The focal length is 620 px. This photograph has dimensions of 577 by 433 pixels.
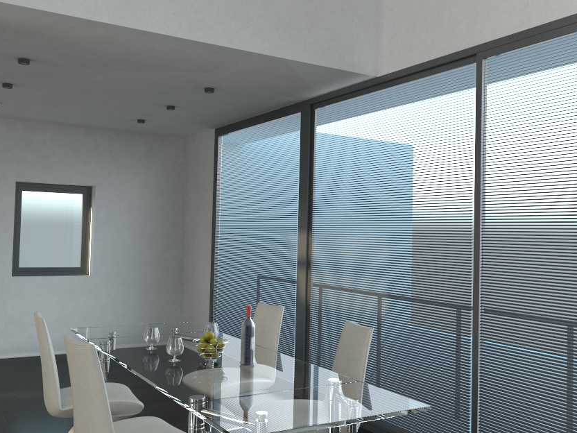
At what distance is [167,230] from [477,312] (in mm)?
4939

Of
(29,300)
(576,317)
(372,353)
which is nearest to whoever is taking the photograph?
(576,317)

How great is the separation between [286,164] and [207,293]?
2210mm

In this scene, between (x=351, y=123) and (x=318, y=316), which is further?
(x=318, y=316)

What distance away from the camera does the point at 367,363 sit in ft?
15.5

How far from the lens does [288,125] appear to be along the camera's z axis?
19.3ft

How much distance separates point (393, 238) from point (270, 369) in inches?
63.6

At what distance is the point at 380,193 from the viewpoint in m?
4.71

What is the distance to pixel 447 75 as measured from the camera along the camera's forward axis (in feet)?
13.6

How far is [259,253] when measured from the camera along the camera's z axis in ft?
20.6

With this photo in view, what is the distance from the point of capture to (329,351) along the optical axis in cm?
514

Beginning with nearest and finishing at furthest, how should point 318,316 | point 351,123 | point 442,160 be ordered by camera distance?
point 442,160
point 351,123
point 318,316

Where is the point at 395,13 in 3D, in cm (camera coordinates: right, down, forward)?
(80, -152, 459)

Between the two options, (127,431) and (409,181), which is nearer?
(127,431)

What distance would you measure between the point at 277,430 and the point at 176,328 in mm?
2478

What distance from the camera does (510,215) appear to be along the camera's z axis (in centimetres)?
365

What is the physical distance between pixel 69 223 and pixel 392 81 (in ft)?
15.2

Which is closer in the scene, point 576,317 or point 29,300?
point 576,317

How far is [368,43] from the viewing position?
4.70 meters

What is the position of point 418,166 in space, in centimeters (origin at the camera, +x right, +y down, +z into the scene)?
(92, -35, 436)

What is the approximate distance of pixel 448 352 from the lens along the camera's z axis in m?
4.03

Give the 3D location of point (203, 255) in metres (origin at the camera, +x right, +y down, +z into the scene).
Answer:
(-1.03, 0.47, 7.45)

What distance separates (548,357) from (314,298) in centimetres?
233
